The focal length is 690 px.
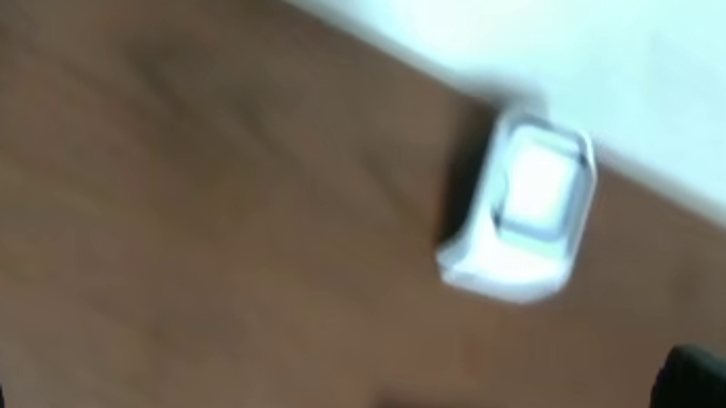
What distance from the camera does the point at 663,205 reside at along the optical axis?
2.281ft

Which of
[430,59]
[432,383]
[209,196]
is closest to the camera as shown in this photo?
[209,196]

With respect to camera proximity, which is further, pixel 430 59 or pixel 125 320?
pixel 430 59

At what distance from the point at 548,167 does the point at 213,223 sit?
25.2 centimetres

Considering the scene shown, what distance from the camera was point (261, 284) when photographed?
495 millimetres

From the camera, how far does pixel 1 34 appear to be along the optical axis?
449 mm

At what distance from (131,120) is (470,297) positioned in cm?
30.0

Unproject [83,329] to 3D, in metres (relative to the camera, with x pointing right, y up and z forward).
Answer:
(-0.179, -0.080, 0.435)

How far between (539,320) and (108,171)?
1.213 feet

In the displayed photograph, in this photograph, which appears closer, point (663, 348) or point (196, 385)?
point (196, 385)

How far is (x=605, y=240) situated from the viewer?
0.650 m

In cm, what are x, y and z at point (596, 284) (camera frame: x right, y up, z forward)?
(20.8, -7.1, 63.3)

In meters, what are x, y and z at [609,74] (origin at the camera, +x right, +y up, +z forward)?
(0.190, 0.101, 0.534)

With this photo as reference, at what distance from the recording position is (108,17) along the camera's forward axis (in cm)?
48.6

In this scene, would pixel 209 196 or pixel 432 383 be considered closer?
pixel 209 196

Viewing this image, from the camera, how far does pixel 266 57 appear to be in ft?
1.758

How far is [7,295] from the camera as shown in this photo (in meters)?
0.420

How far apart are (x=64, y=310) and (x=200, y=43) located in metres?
0.218

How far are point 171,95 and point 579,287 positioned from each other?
0.387 meters

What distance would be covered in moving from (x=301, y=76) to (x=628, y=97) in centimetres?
26.2

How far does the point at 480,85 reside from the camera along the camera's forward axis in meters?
0.590

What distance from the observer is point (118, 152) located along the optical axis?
46.9 centimetres

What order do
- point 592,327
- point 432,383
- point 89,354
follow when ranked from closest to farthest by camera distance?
point 89,354
point 432,383
point 592,327
